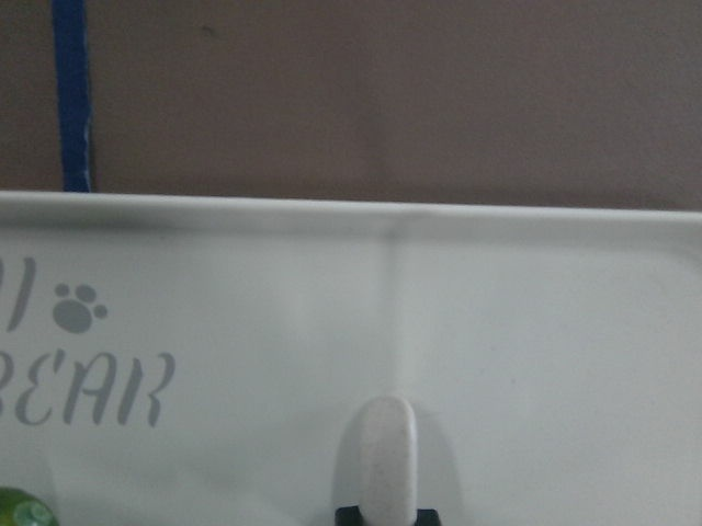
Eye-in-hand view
Q1. Checking: how far is point 569,381 from my camera right now?
A) 16.2 cm
B) 26.0 cm
A1. A)

Q2. Next, the distance between point 230,489 and point 585,148.
A) 9.2 cm
B) 15.4 cm
C) 43.0 cm
D) 25.7 cm
A2. B)

Q3. Where along the depth axis is point 69,236, counting from the camera?
A) 3.8 cm
B) 15.2 cm
C) 30.3 cm
D) 7.6 cm
A3. B)

Q4. In this image, is point 230,489 over 20 cm away from the camera?
A) No
B) Yes
A4. A)

Q5. Not the pixel distance, the real one: how far is point 69,236 from point 648,281?
A) 32.1 cm
B) 9.8 cm
C) 17.8 cm
A5. C)

